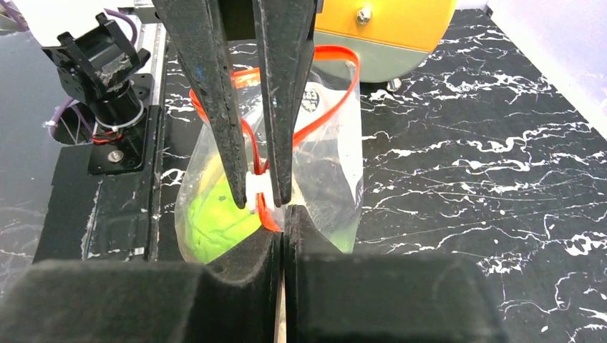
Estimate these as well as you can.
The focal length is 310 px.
Which lies at a shorter distance from the camera: the spot at 463,190 or the spot at 504,126? spot at 463,190
How far are the spot at 74,28 and the spot at 238,118 from each other in cm? Round it. Number only. 34
how far is it the spot at 23,180 to the spot at 222,51
Answer in cm. Round it. Number only. 46
Quick one: depth of the spot at 74,28 in cm? Round it. Number only. 33
How far back from the spot at 238,118 is the spot at 51,138 along the optical axis in cm? Round it. Number only. 34
Can you see whether the spot at 222,51 or the spot at 23,180 is farther from the camera? spot at 23,180
